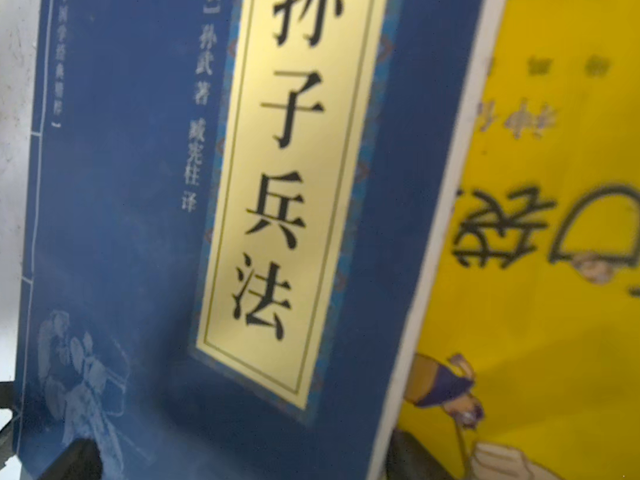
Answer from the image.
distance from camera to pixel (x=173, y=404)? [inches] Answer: 3.9
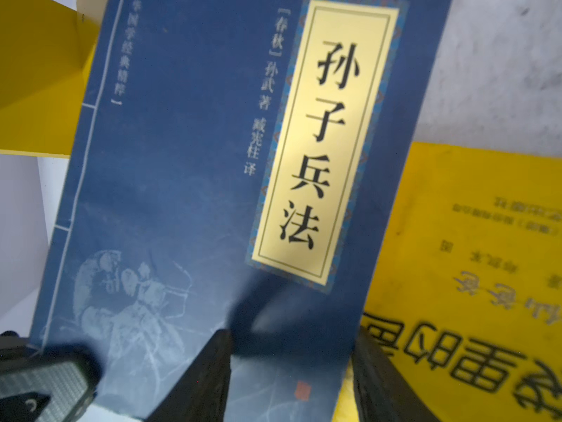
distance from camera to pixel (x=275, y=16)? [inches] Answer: 3.3
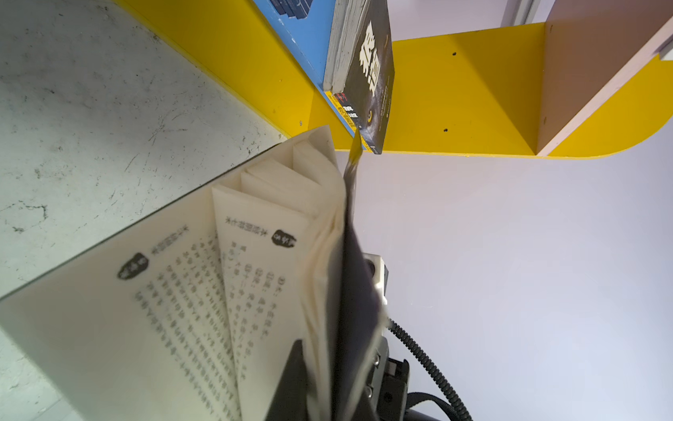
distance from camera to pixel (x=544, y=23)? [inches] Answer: 16.6
